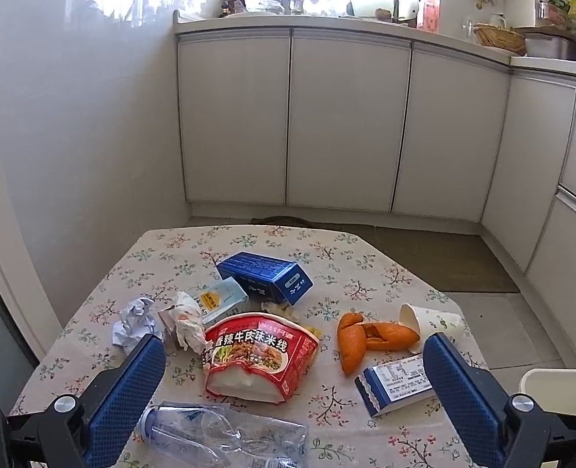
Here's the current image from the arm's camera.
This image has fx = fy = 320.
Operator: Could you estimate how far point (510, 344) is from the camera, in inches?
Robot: Its depth is about 27.0 in.
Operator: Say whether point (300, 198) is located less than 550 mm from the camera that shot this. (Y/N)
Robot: N
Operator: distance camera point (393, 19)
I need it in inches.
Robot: About 44.6 in.
